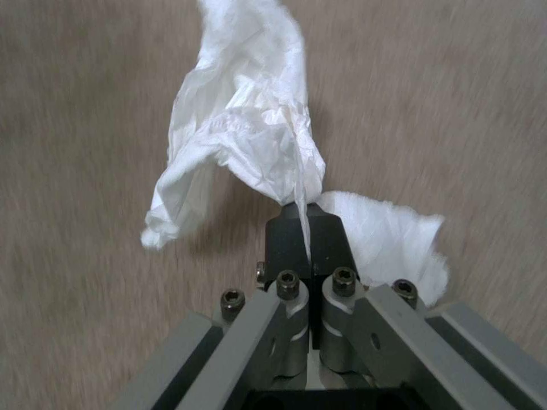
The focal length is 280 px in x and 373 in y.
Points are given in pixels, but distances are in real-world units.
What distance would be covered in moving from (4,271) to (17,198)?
33mm

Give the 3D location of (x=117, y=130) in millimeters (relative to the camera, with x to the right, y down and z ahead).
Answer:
(-101, -36, 177)

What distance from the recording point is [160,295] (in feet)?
0.479

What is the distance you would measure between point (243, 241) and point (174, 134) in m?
0.058

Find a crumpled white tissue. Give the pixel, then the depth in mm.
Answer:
(245, 125), 139 mm

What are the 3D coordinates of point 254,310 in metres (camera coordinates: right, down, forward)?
(-0.006, 0.023, 0.081)

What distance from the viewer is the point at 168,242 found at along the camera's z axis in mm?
154

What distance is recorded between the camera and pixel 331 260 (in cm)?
10.6

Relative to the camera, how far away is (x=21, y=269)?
0.153 metres

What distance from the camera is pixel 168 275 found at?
0.490 ft

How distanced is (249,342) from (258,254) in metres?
0.083

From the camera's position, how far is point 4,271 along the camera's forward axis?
15.2 cm

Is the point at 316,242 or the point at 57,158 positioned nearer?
the point at 316,242

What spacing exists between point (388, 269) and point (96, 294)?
0.496 ft

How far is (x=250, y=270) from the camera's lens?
0.152 m

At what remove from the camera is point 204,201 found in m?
0.151

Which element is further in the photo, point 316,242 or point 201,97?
point 201,97
